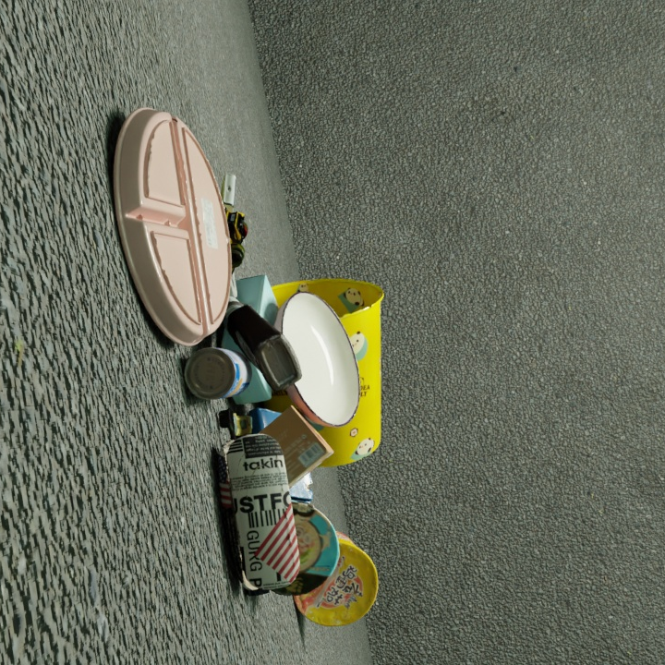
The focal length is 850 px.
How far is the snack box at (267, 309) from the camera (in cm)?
112.5
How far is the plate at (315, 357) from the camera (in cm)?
116.1
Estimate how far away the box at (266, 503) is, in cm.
92.0
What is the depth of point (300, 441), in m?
1.069
